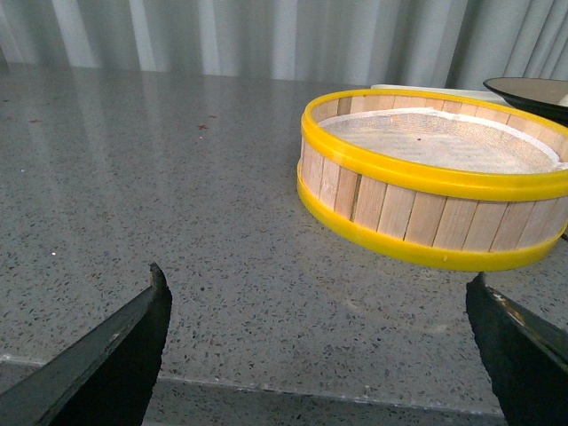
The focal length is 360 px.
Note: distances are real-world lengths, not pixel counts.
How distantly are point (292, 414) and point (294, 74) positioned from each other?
69.0cm

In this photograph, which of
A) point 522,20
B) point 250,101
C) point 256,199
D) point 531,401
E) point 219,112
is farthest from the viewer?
point 522,20

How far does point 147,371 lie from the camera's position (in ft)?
0.280

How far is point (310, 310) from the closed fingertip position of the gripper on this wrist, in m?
0.096

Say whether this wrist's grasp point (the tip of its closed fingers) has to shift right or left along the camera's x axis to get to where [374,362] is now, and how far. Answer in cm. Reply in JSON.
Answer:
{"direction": "right", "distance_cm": 3.4}

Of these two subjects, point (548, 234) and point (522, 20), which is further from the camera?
point (522, 20)

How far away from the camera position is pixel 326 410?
15.3cm

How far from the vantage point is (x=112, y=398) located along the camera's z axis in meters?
0.071

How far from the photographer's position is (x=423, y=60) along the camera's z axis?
27.54 inches

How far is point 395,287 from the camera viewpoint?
0.212 metres

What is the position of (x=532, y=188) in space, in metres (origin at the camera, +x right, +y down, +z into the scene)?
(0.141, -0.017, 0.199)

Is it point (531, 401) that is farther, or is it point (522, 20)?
point (522, 20)

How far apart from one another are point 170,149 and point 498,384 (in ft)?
1.184

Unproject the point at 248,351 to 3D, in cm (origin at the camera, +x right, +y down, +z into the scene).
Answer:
(-1.7, 6.4, 17.0)

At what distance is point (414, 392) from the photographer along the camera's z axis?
15.5cm

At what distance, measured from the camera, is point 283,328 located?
0.595 feet

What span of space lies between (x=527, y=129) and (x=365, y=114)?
15.1 centimetres

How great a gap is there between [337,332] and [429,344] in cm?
4.6

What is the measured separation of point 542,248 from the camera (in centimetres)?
23.3

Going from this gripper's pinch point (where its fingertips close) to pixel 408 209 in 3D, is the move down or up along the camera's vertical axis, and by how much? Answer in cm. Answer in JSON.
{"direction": "up", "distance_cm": 2.7}

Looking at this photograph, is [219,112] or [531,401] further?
[219,112]

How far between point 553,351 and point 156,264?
0.649ft

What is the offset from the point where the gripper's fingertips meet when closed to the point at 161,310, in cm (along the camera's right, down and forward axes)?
(-4.0, 0.2, -1.1)

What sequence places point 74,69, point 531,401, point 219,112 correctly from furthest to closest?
1. point 74,69
2. point 219,112
3. point 531,401

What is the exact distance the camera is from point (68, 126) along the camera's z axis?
0.429 m

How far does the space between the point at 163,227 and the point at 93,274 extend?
0.058 metres

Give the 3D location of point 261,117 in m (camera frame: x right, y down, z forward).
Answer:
(-0.032, -0.141, 0.497)
